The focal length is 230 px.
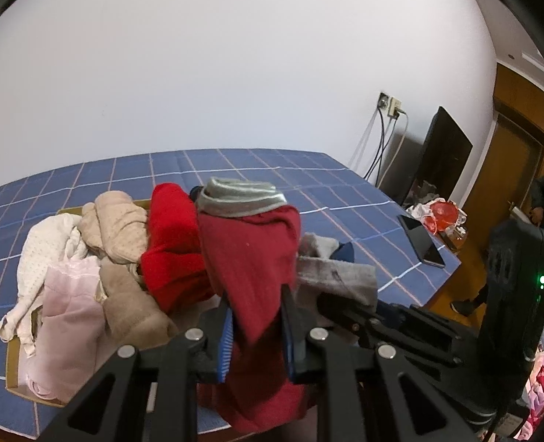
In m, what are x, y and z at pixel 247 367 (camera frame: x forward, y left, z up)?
(0.088, 0.010, -0.068)

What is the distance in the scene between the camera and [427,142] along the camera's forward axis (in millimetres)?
707

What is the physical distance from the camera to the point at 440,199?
3.434ft

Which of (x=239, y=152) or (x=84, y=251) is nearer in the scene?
(x=84, y=251)

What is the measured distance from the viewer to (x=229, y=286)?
0.094m

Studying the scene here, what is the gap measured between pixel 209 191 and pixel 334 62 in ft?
2.140

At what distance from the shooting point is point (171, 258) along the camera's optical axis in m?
0.162

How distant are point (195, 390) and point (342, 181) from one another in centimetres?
53.8

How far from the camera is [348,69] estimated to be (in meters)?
0.562

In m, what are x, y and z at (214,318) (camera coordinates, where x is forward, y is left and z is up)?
(0.084, 0.023, -0.040)

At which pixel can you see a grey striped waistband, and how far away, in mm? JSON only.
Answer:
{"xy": [240, 200], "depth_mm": 113}

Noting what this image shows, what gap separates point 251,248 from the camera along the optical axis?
0.100 meters

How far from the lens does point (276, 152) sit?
0.605 meters

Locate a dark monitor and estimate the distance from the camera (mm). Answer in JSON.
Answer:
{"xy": [444, 156], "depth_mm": 834}

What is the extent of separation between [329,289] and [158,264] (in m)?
0.128

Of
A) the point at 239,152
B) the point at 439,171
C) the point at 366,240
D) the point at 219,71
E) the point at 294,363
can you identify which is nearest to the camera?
the point at 294,363

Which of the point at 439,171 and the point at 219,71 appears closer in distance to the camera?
the point at 219,71

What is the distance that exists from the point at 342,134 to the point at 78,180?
30.03 inches

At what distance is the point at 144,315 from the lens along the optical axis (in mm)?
128
